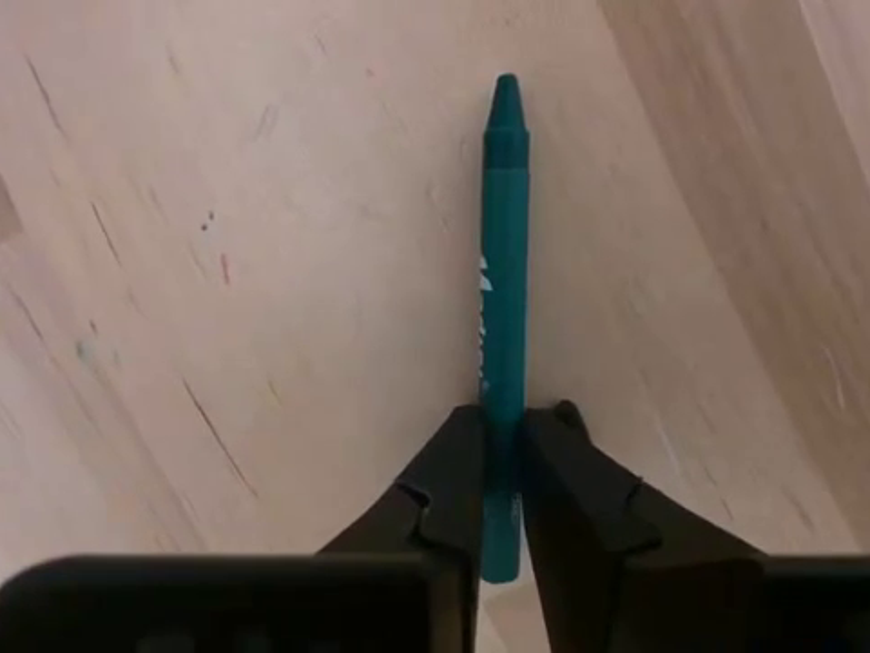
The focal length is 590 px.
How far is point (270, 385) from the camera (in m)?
0.107
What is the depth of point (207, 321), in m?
0.106
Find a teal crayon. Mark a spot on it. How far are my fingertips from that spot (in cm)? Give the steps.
Where the fingertips would meet: at (507, 429), depth: about 10.9 cm
Teal crayon: at (499, 311), depth: about 9.6 cm
Forward = object depth - fingertip depth = 9.6 - 10.9 = -1.3 cm
Right of the fingertips: about -0.3 cm
Down from the fingertips: about -2.1 cm
Distance = sqrt(forward^2 + right^2 + down^2) = sqrt((-1.3)^2 + (-0.3)^2 + (-2.1)^2) = 2.5 cm
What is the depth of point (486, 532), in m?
0.103
